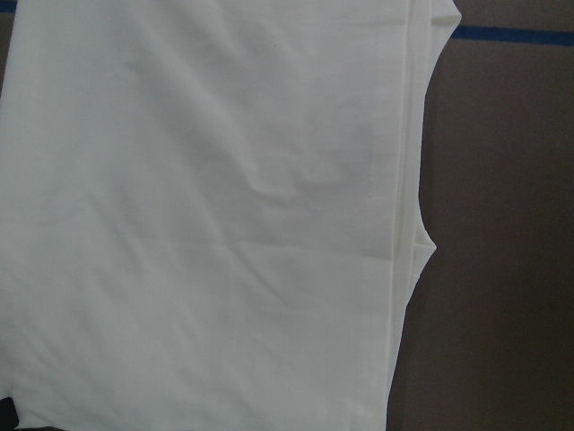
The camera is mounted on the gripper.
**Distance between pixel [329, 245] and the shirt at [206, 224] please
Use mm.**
89 mm

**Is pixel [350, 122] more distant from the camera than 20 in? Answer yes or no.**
no

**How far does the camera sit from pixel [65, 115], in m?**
0.318 m

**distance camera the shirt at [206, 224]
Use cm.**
29.9 cm

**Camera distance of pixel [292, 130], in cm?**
29.8 cm

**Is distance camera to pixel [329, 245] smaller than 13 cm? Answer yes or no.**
no

